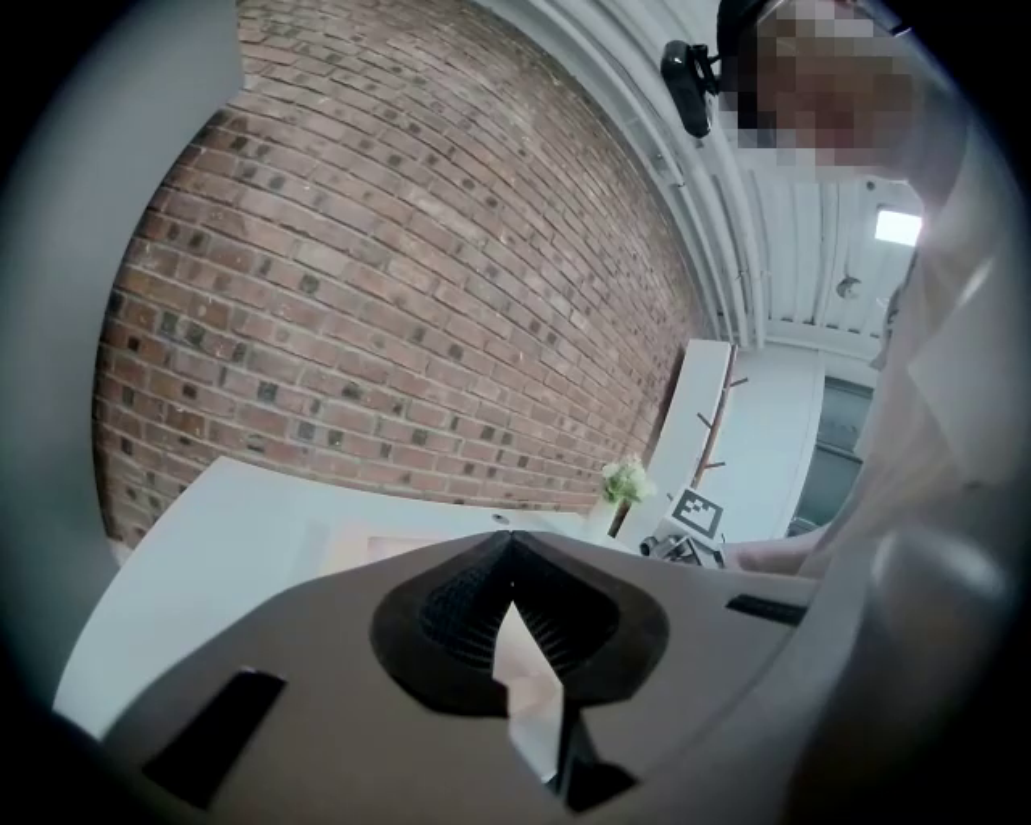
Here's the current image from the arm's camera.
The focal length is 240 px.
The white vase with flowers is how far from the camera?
The white vase with flowers has a depth from the camera of 603 millimeters.
